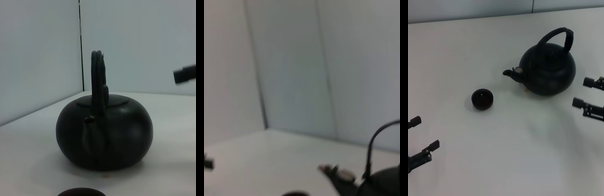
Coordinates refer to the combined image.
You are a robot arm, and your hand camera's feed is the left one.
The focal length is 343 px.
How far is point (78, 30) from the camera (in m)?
0.930
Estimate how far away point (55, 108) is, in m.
0.813
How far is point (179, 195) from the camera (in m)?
0.385
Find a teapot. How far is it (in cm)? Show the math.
Location: (105, 136)
Edges: (60, 149), (127, 97)
Apparent size = √((127 − 60)² + (149 − 97)²) = 85 px
Physical size ≈ 11.6 cm
Distance from the camera = focal length × physical size ÷ apparent size = 343 × 11.6 ÷ 85 = 46.8 cm
